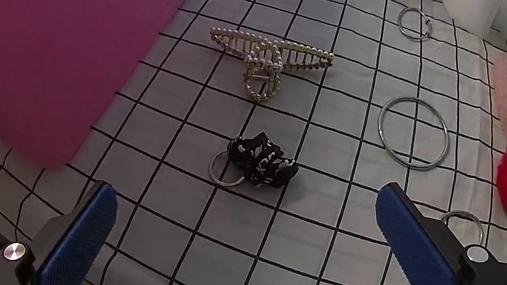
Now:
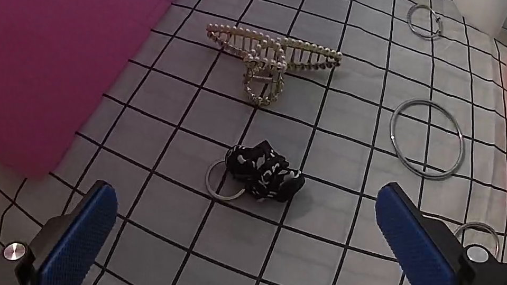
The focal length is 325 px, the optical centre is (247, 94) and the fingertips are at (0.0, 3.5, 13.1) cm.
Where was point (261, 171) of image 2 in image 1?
[258, 158]
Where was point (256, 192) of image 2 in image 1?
[254, 178]
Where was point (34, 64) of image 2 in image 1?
[57, 65]
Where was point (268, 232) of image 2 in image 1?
[265, 215]
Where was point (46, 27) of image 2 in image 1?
[68, 33]
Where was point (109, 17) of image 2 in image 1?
[122, 22]
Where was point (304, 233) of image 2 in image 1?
[297, 217]
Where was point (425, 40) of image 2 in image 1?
[414, 42]
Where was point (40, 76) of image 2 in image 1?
[62, 76]
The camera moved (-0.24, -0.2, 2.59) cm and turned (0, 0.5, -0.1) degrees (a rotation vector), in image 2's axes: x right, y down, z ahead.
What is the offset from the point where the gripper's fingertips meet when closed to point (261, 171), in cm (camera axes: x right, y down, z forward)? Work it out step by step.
In image 1: (258, 158)
Lens distortion: small
Without the rotation = (258, 158) rotated by (0, -0.5, 0.1) degrees = (255, 158)
Shift in y = 158 - 171 = -13 px
Pixels from centre = 158 - 94 = 64 px
Depth = (focal length * move down - pixels from centre * move ahead) / shift = (325 * (-0.2) - 64 * 2.59) / (-13) = (-65 - 165.76) / (-13) = -230.76 / (-13) = 17.8 cm
Right of the camera = (x - centre x) * depth / focal length = (261 - 247) * 17.8 / 325 = 0.8 cm
Down from the camera = (y - centre y) * depth / focal length = (171 - 94) * 17.8 / 325 = 4.2 cm
Offset = (right, down, depth) - fingertips = (0.8, 4.2, 17.8) - (0.0, 3.5, 13.1) = (0.8, 0.7, 4.7) cm
If I closed now, would that point be between the fingertips? no
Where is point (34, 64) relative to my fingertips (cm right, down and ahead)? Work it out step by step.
In image 1: (57, 65)
Lens distortion: too large to triangulate
Depth ≈ 15.4 cm
Right of the camera ≈ -12.0 cm
Down from the camera ≈ -1.7 cm
Offset = (right, down, depth) - fingertips = (-12.0, -1.7, 15.4) - (0.0, 3.5, 13.1) = (-12.0, -5.2, 2.3) cm
If I closed now, would that point be between the fingertips? no
